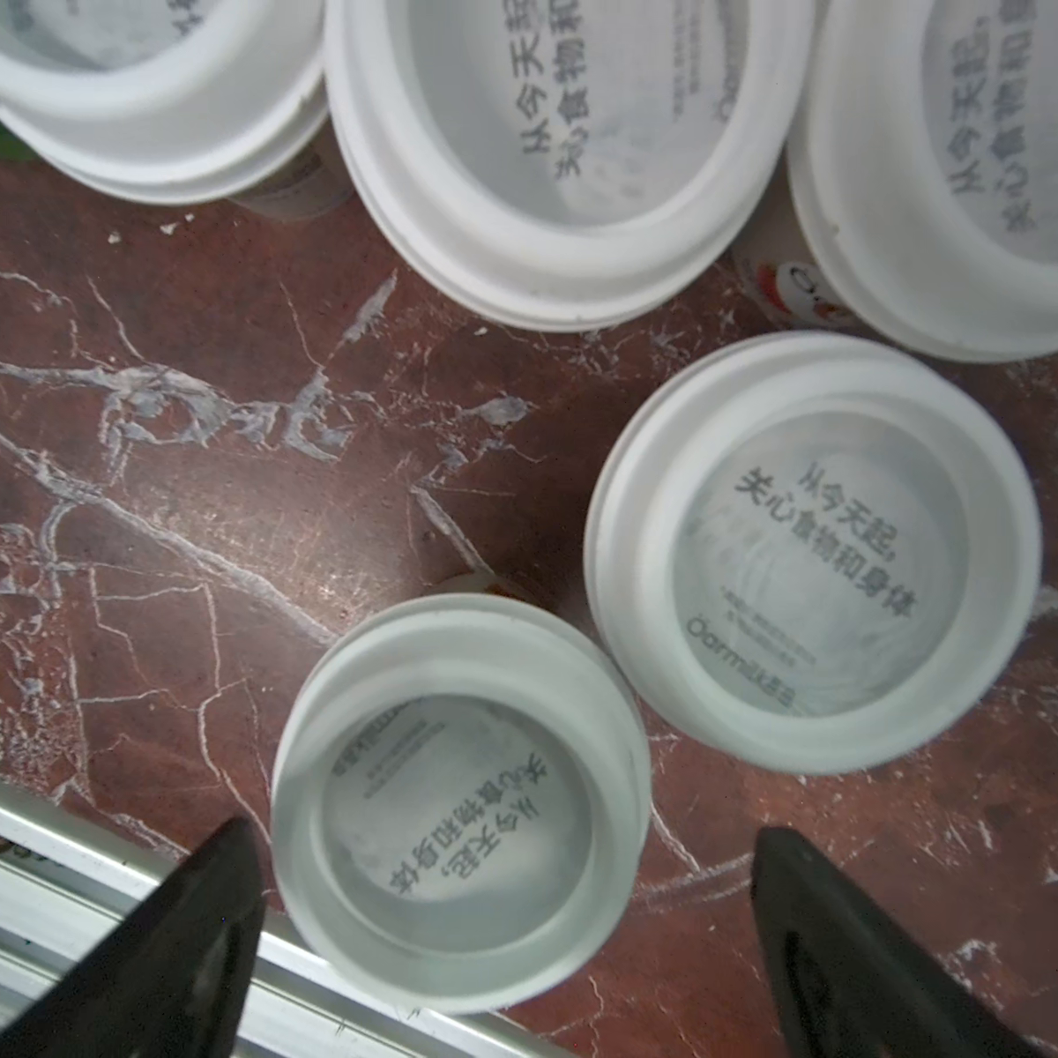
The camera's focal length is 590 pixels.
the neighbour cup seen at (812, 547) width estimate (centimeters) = 7
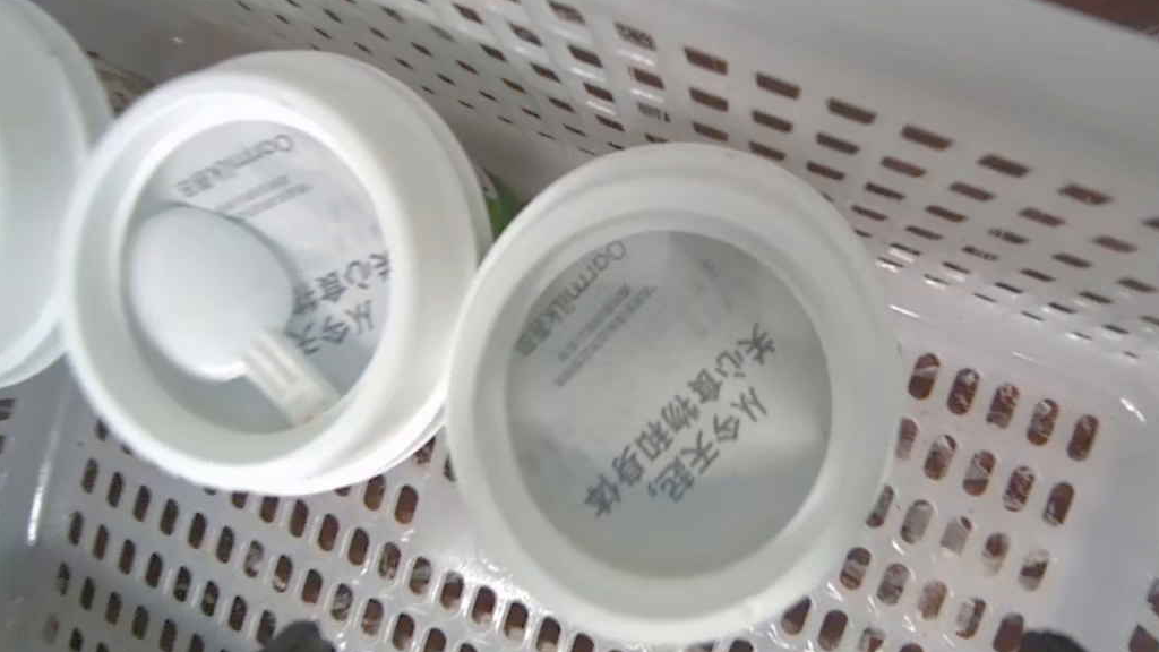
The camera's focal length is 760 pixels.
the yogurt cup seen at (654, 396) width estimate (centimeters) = 7
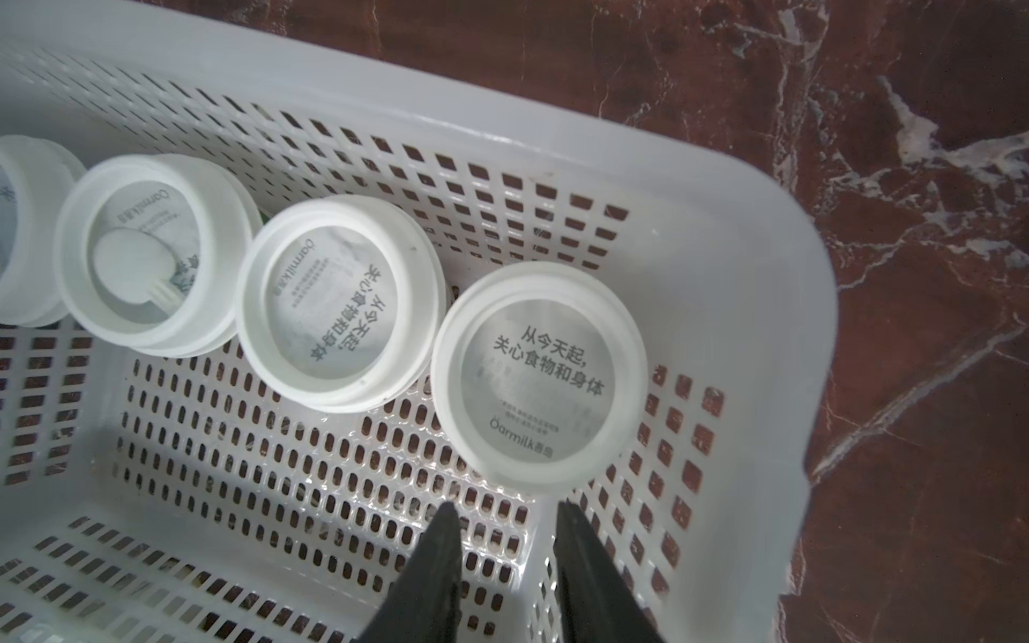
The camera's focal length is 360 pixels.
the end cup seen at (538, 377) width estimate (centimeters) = 7
